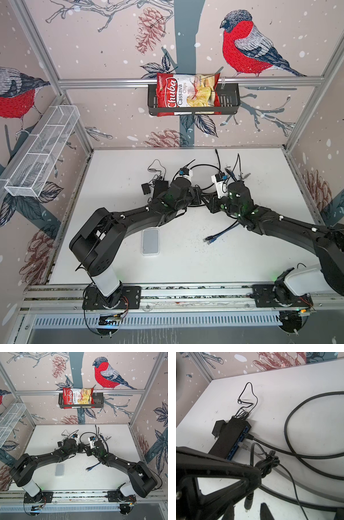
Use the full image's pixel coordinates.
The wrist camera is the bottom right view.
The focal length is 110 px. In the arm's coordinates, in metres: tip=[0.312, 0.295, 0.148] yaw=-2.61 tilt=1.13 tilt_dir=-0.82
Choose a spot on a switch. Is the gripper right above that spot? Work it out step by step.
Switch: pixel (231, 438)
Going straight down, the gripper lands at: (277, 518)
Gap right in the picture ≈ -0.092 m
Gap up in the picture ≈ 0.177 m
Picture right, in the arm's axes = (cos(yaw), sin(yaw)) = (cos(-2.61), sin(-2.61)) = (-0.862, -0.507)
Picture up, in the arm's axes = (-sin(yaw), cos(yaw)) = (0.507, -0.862)
Move = gap right · picture right + gap up · picture up = -0.092 · (-0.862, -0.507) + 0.177 · (0.507, -0.862) = (0.169, -0.106) m
Target = tip + move = (0.312, 0.295) + (0.169, -0.106) = (0.481, 0.189) m
Distance to move = √(0.169² + (-0.106)²) = 0.199 m
Lined up (within 0.02 m)? 0.199 ≥ 0.02, so no
